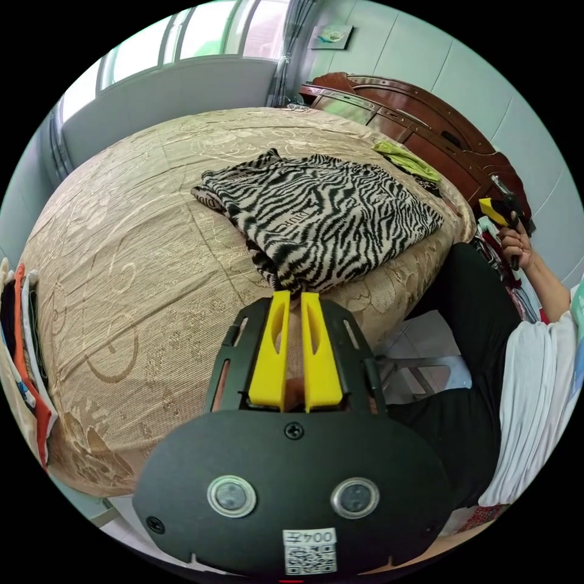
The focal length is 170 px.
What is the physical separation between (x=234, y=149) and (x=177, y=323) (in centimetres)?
60.7

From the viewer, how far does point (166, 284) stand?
20.7 centimetres

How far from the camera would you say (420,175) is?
2.326 feet

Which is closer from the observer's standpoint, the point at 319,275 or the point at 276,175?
the point at 319,275

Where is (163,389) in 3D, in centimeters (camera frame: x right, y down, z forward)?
(-15.2, 10.5, 14.8)

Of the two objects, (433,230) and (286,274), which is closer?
(286,274)

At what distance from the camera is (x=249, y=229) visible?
9.32 inches

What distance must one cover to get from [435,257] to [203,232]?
23.32 inches

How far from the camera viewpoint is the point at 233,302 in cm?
21.6

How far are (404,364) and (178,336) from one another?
83.8cm

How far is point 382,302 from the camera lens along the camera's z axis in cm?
27.4

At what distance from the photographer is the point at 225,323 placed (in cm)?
20.0

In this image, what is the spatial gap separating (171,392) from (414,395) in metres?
1.191

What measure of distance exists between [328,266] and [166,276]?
0.236m

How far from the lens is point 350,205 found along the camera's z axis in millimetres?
338

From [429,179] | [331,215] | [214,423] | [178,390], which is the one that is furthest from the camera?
[429,179]

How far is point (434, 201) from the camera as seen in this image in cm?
61.4

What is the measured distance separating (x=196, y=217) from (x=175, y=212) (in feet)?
0.188

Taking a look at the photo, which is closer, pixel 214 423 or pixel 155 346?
pixel 214 423

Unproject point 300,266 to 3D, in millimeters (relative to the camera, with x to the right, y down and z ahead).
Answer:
(7, -40, 215)

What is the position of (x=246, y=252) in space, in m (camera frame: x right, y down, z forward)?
(-0.075, -0.070, 0.255)

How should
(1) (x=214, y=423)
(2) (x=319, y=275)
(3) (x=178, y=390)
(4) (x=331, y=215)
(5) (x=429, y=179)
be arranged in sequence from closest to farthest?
(1) (x=214, y=423) < (3) (x=178, y=390) < (2) (x=319, y=275) < (4) (x=331, y=215) < (5) (x=429, y=179)

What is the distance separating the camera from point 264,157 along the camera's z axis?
1.296ft
